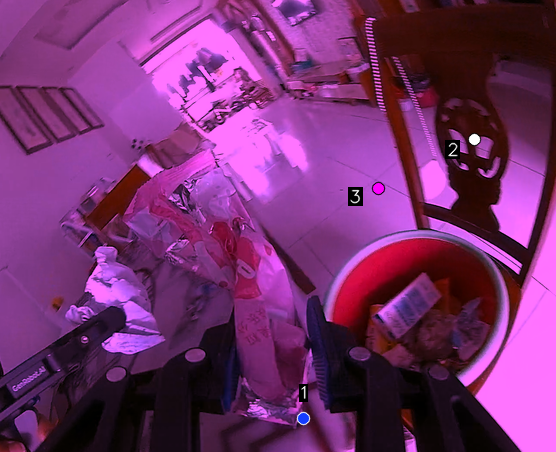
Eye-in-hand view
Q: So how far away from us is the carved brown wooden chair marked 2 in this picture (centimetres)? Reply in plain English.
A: The estimated depth of the carved brown wooden chair marked 2 from the camera is 36.1 cm.
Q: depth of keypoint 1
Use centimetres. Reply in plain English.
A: The distance from the camera to keypoint 1 comes out to 18.2 cm.
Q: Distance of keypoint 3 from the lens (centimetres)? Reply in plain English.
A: Keypoint 3 lies at roughly 147.2 cm from the camera.
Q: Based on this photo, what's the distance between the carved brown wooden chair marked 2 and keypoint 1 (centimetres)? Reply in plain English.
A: The Euclidean distance from the carved brown wooden chair marked 2 to keypoint 1 measures 49.3 cm.
